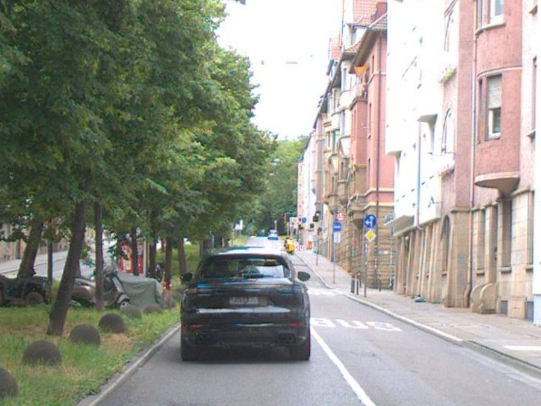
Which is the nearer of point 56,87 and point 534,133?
point 56,87

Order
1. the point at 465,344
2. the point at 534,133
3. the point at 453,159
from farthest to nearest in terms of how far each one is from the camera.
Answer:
the point at 453,159, the point at 534,133, the point at 465,344

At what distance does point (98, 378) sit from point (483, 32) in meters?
24.9

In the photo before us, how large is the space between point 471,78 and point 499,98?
7.40 metres

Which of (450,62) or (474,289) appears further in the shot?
(450,62)

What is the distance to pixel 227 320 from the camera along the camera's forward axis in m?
18.9

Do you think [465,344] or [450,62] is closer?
[465,344]

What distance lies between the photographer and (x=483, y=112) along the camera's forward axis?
3874cm

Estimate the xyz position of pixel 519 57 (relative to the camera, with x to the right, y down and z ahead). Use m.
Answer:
(6.98, -3.87, 37.08)

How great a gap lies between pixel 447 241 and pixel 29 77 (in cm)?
3394

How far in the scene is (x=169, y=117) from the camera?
25.7 metres

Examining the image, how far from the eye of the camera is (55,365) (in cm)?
1620

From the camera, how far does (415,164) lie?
184 ft

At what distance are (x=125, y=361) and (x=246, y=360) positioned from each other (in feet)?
7.86

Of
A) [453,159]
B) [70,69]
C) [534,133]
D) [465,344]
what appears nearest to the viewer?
[70,69]

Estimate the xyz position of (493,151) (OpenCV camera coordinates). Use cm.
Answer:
(632, -138, 3749)

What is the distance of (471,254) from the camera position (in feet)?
146

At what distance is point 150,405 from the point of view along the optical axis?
13902 mm

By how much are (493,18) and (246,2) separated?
13.3 m

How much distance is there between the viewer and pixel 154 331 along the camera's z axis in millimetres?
25616

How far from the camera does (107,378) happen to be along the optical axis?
630 inches

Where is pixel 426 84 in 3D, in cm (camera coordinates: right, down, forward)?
(577, -414, 4873)

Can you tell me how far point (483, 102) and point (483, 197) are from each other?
18.1 ft
